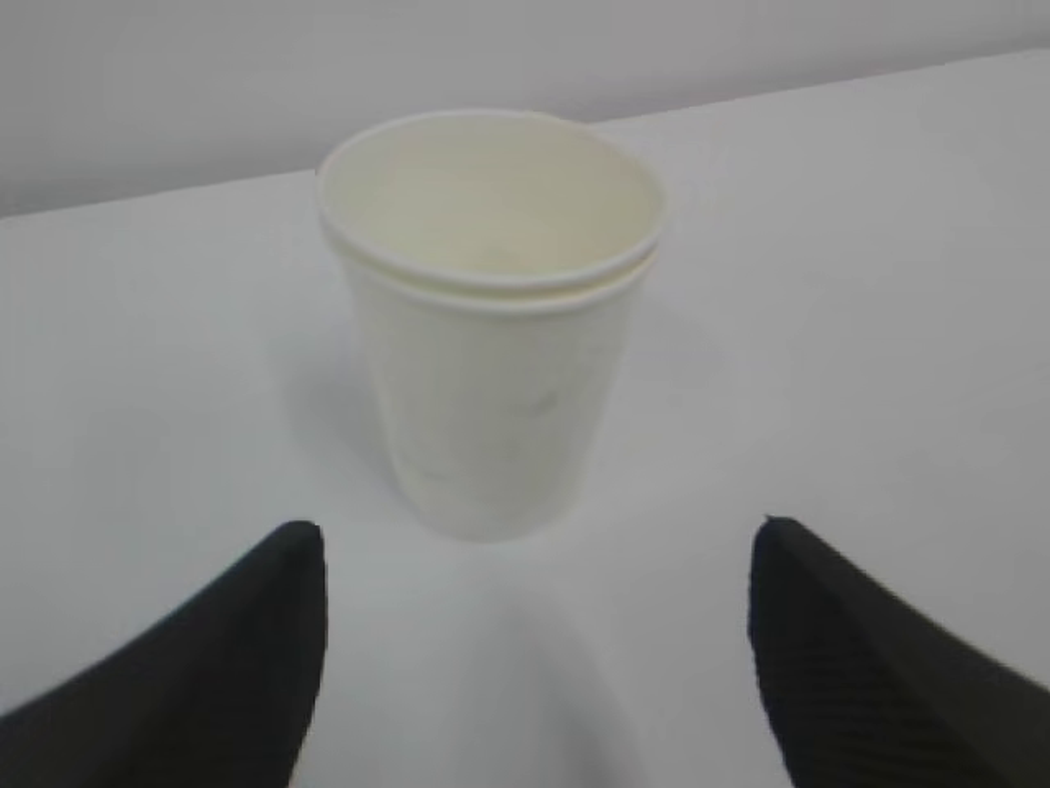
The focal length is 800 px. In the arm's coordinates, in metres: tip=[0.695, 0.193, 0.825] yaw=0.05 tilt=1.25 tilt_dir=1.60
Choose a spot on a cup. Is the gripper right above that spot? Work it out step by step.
Cup: pixel (489, 233)
Going straight down, the gripper lands at: (513, 786)
Offset right in the image: about -0.012 m
Offset up in the image: about 0.107 m
Image right, in the arm's axes = (cos(yaw), sin(yaw)) = (cos(0.05), sin(0.05)) = (0.999, 0.050)
Image up, in the arm's axes = (-sin(yaw), cos(yaw)) = (-0.050, 0.999)
Move = offset right * image right + offset up * image up = -0.012 * (0.999, 0.050) + 0.107 * (-0.050, 0.999) = (-0.017, 0.106) m
Target = tip + move = (0.695, 0.193) + (-0.017, 0.106) = (0.678, 0.299) m
Distance to move = sqrt((-0.017)^2 + 0.106^2) = 0.107 m
Lined up (within 0.02 m)? 0.107 >= 0.02, so no
